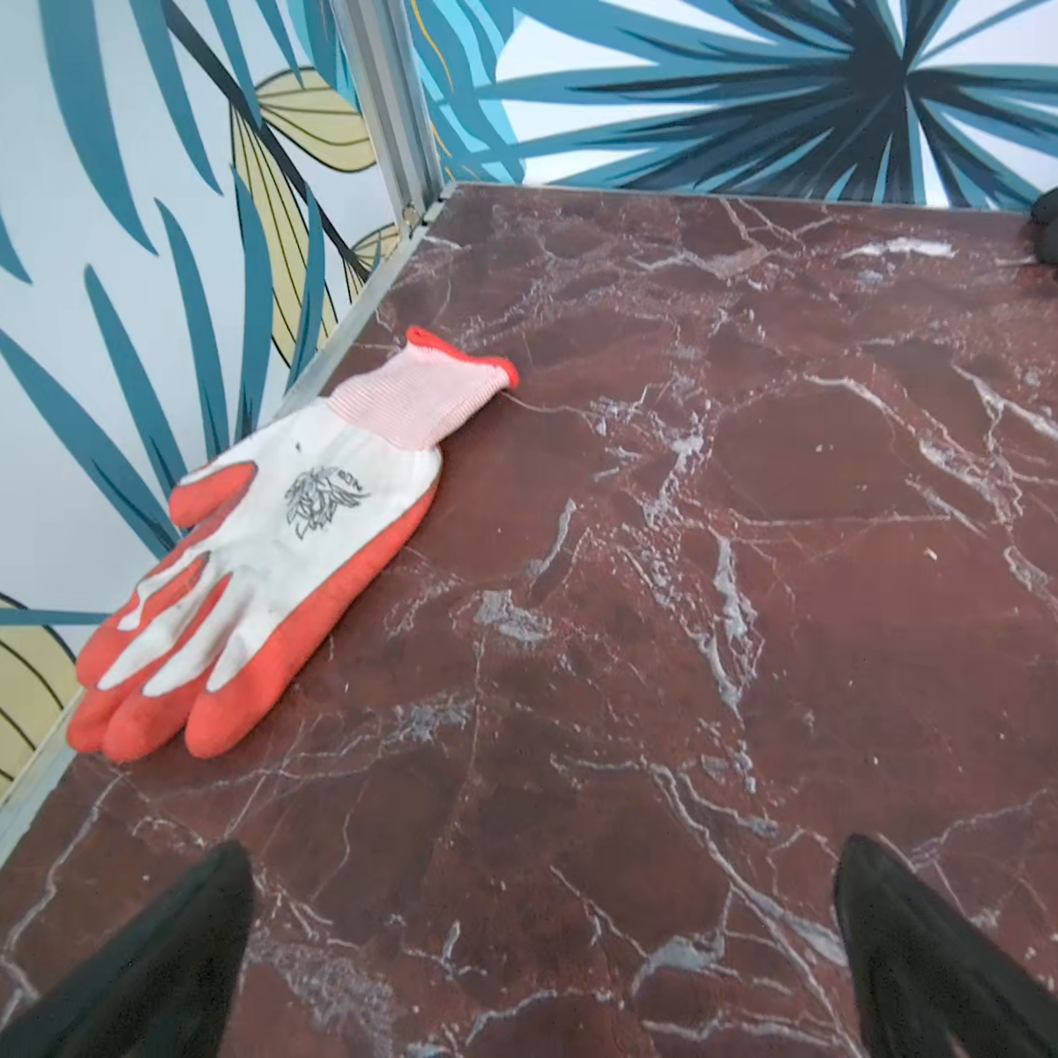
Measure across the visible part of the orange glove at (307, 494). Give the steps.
Real span ≈ 21.7 cm
Edges: (98, 752), (435, 337)
Span in pixels = √((435 − 98)² + (752 − 337)²) = 535 px
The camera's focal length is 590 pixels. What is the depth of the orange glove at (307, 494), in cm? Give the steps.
Depth = focal length × real span / span in pixels = 590 × 21.7 / 535 = 23.9 cm
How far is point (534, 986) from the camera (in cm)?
16.8
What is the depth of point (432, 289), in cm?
35.4
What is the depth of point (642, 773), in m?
0.195
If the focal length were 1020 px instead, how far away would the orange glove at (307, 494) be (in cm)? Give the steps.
Depth = focal length × real span / span in pixels = 1020 × 21.7 / 535 = 41.4 cm
